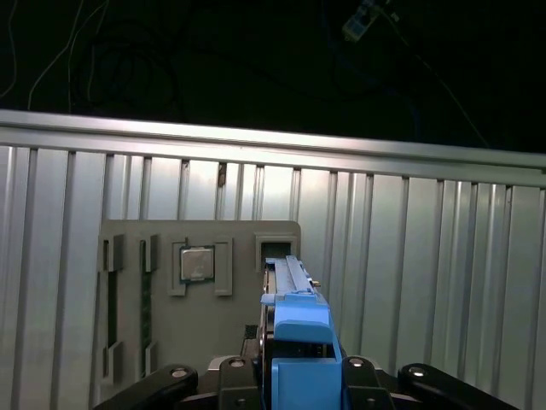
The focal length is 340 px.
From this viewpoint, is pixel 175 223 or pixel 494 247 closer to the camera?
pixel 175 223

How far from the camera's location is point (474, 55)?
4.112 feet

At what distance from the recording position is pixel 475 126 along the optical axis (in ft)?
4.121

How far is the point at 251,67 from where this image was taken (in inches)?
48.13

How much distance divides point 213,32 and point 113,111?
463 millimetres

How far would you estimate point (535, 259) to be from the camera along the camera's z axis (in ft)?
1.235

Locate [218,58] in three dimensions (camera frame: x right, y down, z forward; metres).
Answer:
(-0.197, -0.548, 1.219)

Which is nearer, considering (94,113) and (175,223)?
(175,223)

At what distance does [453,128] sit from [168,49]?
109.2 centimetres

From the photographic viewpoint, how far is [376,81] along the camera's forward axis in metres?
1.239

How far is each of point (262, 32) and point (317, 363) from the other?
1.317m

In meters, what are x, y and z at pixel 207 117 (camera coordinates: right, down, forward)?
(-0.236, -0.333, 1.219)

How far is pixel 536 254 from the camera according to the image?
377 millimetres

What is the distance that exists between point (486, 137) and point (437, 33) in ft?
1.405

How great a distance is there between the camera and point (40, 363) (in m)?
0.352

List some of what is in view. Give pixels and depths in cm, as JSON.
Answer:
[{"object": "processor chip", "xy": [198, 264], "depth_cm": 34.2}, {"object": "disk", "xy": [296, 319], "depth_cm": 11.1}, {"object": "grey holder tray", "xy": [200, 325], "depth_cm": 35.0}]

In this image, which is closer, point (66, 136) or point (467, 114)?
point (66, 136)

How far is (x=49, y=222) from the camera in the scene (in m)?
0.352
